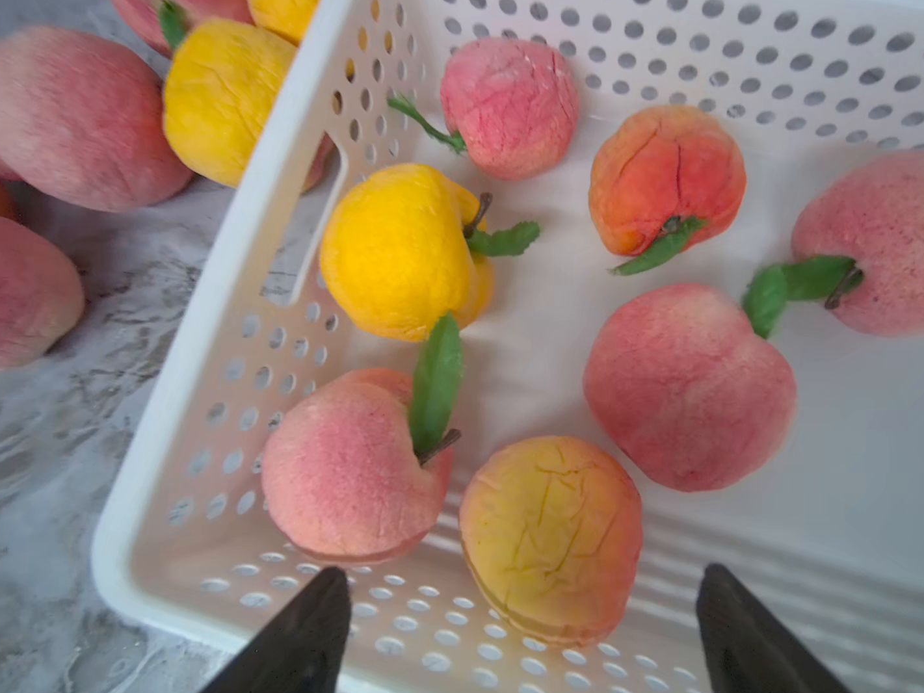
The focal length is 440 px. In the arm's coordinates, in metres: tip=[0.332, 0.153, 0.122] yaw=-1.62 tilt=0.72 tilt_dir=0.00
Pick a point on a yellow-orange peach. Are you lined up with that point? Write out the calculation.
Yellow-orange peach: pixel (551, 539)
Spot straight below the gripper: (531, 549)
Gap right in the picture ≈ 0.007 m
Gap up in the picture ≈ 0.003 m
Picture right, in the arm's axes = (cos(yaw), sin(yaw)) = (cos(-1.62), sin(-1.62)) = (-0.049, -0.999)
Picture up, in the arm's axes = (-sin(yaw), cos(yaw)) = (0.999, -0.049)
Move = gap right × picture right + gap up × picture up = 0.007 × (-0.049, -0.999) + 0.003 × (0.999, -0.049) = (0.003, -0.007) m
New position = tip + move = (0.332, 0.153) + (0.003, -0.007) = (0.335, 0.146) m
Length of the move = √(0.003² + (-0.007)²) = 0.008 m
Lined up (within 0.02 m)? 0.008 < 0.02, so yes
